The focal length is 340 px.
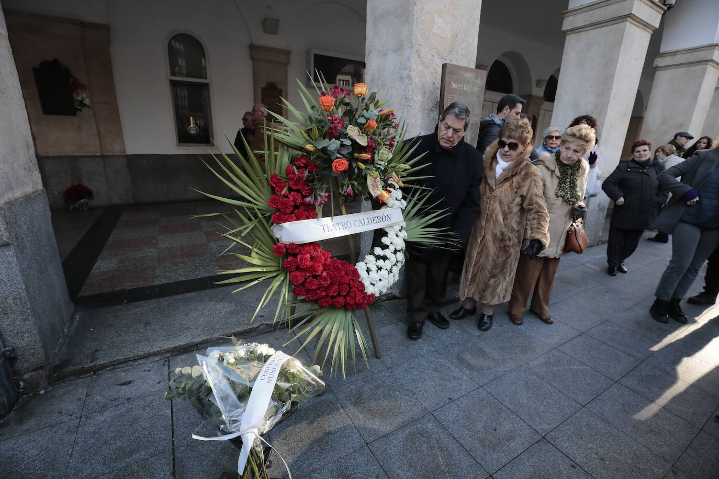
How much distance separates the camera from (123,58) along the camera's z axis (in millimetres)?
6648

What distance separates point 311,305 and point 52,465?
156cm

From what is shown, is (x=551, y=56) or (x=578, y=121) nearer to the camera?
(x=578, y=121)

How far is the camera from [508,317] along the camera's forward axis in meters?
3.53

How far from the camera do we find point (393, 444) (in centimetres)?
200

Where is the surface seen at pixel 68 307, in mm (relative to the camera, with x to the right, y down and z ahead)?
(-2484, 584, 2916)

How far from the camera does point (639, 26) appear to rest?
522 centimetres

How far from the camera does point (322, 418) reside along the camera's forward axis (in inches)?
85.0

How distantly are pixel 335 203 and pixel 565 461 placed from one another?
2.04m

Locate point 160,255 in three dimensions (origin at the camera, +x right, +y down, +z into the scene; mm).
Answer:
(-2651, 213, 4543)

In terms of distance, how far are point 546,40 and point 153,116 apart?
11.8 meters

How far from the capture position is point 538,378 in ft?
8.64

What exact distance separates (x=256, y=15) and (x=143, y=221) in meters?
4.98

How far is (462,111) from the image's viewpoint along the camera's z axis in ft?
8.27

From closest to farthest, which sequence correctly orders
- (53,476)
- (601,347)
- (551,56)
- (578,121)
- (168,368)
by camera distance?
(53,476) < (168,368) < (601,347) < (578,121) < (551,56)

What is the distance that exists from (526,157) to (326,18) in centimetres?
745

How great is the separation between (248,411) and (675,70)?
9.93 metres

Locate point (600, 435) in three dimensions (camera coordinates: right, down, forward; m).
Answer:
(1.52, 1.23, 2.15)

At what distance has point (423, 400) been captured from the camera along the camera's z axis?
2.34m

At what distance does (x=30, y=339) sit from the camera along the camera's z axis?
2.21 metres

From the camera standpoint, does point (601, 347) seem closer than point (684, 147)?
Yes

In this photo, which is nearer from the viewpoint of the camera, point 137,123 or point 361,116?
point 361,116

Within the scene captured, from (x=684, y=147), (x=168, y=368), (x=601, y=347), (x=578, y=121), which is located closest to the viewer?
(x=168, y=368)
